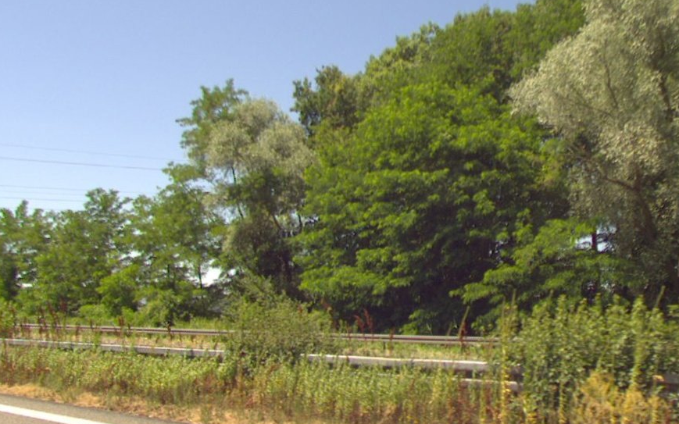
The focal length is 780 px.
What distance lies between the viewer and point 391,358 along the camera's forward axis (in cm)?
959

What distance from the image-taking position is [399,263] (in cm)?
3817

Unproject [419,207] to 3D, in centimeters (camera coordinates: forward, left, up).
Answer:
(3650, -371, 18)

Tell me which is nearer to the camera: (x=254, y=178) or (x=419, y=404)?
(x=419, y=404)

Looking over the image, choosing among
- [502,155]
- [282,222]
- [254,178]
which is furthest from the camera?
[282,222]

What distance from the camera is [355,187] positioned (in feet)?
145

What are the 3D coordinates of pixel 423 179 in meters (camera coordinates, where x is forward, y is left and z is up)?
(36.30, -3.86, 1.42)

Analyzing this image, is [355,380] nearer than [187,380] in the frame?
Yes

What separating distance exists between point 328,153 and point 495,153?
14.1 m

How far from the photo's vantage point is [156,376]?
37.5 ft

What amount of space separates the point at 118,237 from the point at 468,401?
53128 millimetres

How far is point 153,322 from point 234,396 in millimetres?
41864

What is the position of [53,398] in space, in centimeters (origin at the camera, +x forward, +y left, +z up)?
(1210, 445, -282)

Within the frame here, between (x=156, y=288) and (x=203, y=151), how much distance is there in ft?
32.1

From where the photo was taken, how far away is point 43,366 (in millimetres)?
14216

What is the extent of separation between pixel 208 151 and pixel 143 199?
27.6ft

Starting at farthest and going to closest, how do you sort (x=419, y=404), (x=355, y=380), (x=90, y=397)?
(x=90, y=397)
(x=355, y=380)
(x=419, y=404)

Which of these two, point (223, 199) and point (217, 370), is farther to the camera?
point (223, 199)

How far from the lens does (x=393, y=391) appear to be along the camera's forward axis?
8512 mm

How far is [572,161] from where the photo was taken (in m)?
35.7

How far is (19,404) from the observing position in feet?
37.7

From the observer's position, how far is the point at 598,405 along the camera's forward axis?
736 cm

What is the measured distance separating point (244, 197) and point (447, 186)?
15459mm
